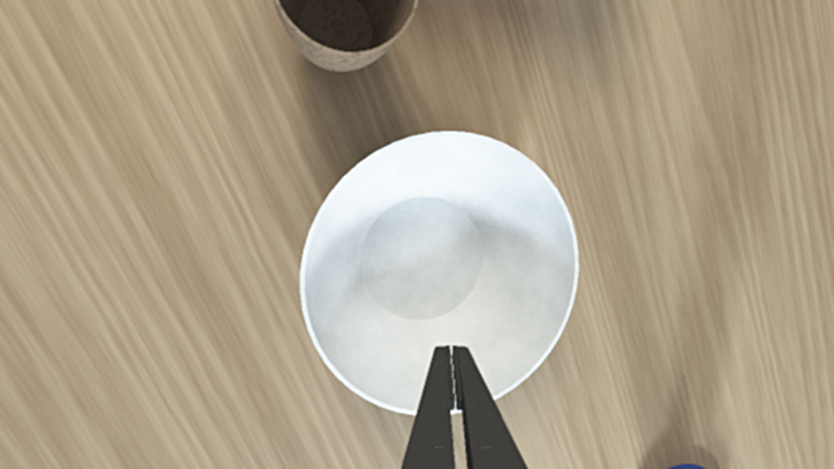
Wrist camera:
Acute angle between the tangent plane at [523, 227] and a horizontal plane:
54 degrees
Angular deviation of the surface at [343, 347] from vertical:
27 degrees
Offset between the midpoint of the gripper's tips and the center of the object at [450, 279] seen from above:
2.1 centimeters
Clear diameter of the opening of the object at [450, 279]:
13.5 centimeters
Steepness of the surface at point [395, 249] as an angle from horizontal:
0 degrees
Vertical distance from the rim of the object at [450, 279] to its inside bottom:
4.9 centimeters
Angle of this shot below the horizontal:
74 degrees
